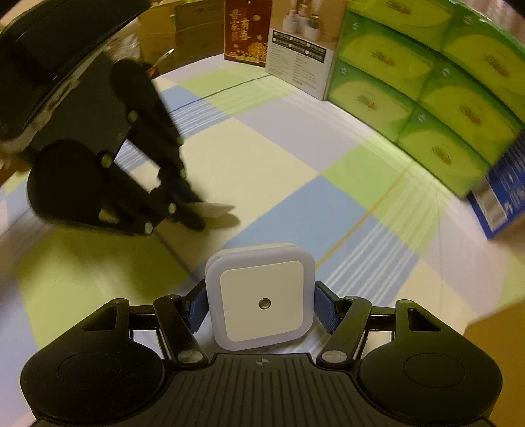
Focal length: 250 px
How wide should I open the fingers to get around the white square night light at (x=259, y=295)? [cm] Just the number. 5.6
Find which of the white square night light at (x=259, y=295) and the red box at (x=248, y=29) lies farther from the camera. red box
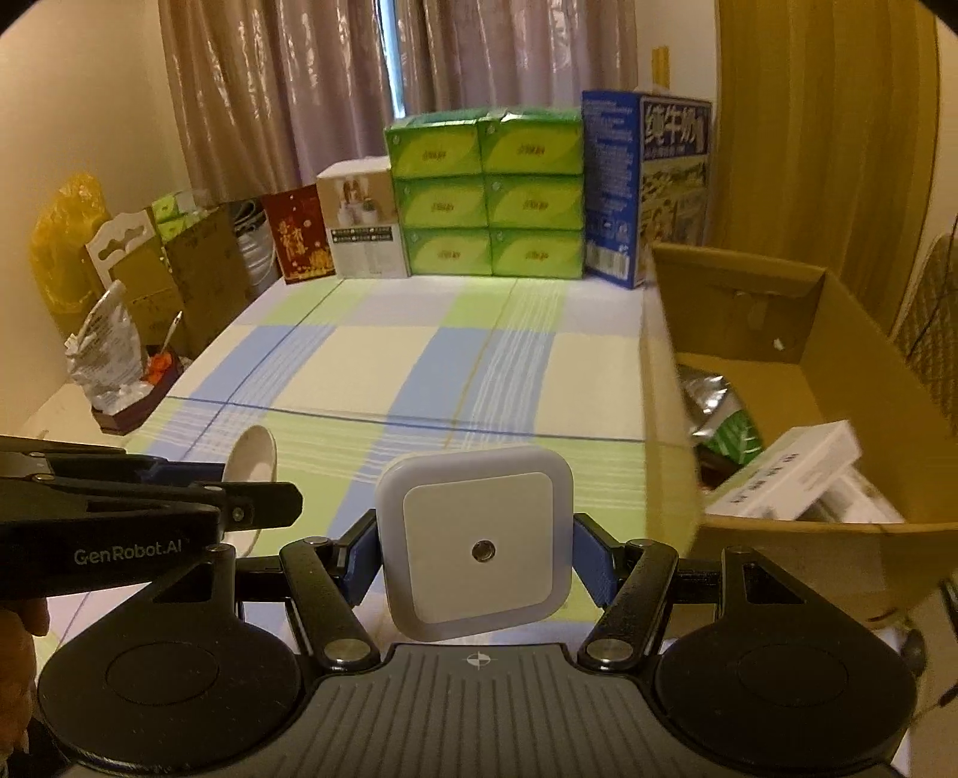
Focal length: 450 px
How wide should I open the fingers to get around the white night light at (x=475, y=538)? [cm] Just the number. 5.3
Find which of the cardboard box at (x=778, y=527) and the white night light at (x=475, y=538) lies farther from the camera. cardboard box
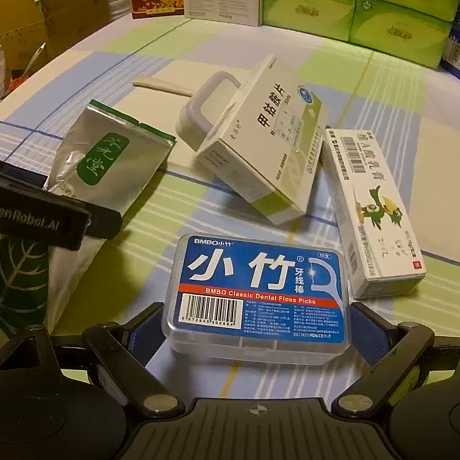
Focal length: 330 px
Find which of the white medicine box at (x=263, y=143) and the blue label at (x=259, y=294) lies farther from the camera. white medicine box
